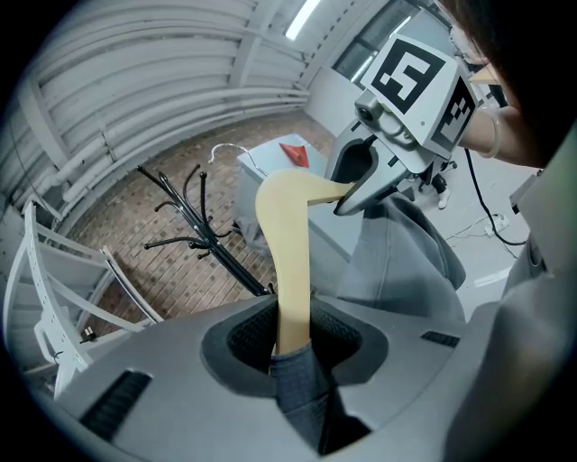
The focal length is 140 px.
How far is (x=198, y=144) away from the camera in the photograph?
1.094 meters

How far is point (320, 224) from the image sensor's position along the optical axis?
1.771 feet

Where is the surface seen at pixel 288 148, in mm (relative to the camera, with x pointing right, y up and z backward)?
(-11, 400, -608)

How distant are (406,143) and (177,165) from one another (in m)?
1.467

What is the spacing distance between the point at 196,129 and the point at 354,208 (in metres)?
1.689

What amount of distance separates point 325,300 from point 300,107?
3.784 meters

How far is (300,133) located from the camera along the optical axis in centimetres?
207.2

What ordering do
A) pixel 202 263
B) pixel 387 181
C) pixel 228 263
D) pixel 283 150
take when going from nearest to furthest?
pixel 387 181 → pixel 228 263 → pixel 283 150 → pixel 202 263

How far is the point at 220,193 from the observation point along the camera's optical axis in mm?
1041

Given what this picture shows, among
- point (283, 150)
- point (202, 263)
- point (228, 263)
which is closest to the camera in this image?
point (228, 263)

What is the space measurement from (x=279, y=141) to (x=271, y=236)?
70.8 centimetres

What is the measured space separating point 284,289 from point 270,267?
976mm

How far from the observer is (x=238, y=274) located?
1.494 feet

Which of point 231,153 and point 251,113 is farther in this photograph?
point 251,113

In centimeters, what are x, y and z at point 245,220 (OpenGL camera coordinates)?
(-16.1, 3.4, -47.8)

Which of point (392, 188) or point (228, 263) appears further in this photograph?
point (228, 263)

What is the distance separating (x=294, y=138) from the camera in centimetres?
71.9

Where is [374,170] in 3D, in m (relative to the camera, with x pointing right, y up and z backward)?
(0.083, 0.058, -0.116)

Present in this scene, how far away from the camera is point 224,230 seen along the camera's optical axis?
95.8 cm

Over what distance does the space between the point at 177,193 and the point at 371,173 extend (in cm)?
59.8

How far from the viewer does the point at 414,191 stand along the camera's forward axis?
1634mm

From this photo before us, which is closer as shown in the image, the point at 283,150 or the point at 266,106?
the point at 283,150

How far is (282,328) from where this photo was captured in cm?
7.7
